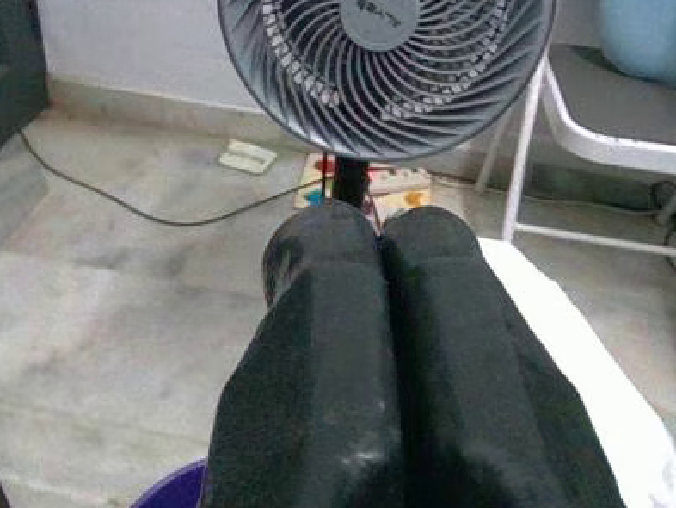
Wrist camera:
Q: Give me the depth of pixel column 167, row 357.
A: The camera is 1066mm from pixel column 167, row 357.
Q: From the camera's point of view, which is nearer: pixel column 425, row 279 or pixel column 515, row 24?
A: That would be pixel column 425, row 279.
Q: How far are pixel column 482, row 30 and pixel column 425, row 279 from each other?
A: It comes to 489mm.
